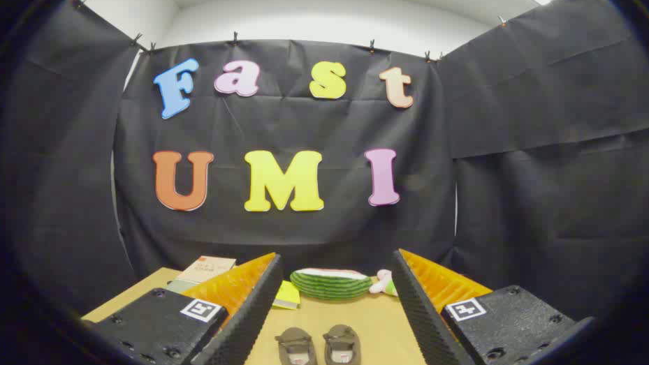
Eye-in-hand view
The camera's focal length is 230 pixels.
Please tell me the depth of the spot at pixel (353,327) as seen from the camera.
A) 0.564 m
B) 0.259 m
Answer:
A
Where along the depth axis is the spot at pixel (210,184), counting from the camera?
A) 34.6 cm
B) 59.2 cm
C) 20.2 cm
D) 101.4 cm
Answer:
D
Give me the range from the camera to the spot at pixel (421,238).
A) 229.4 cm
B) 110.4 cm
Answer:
B
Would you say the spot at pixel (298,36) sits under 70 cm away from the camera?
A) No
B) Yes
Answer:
A
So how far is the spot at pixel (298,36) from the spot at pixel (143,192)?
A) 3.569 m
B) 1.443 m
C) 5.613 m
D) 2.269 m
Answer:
B
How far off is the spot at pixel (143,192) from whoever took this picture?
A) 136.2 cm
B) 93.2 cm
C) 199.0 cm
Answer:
B
